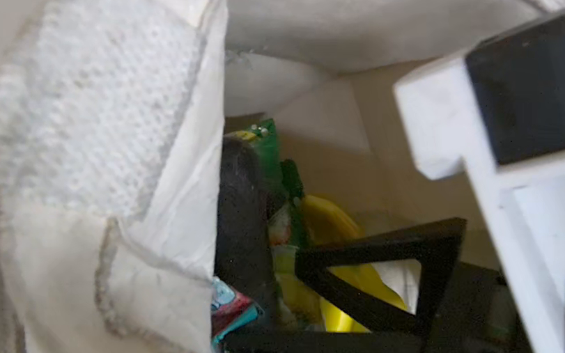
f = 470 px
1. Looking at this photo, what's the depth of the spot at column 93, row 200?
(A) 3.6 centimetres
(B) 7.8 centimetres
(B) 7.8 centimetres
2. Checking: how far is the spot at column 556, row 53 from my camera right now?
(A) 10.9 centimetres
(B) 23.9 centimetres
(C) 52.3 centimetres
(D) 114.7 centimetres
(A) 10.9 centimetres
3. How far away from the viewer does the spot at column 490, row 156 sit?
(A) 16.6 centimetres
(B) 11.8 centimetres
(B) 11.8 centimetres
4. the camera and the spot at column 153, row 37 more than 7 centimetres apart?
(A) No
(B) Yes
(B) Yes
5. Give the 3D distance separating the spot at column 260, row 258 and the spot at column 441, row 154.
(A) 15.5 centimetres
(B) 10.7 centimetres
(B) 10.7 centimetres
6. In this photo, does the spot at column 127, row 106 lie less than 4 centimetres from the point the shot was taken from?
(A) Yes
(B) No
(B) No
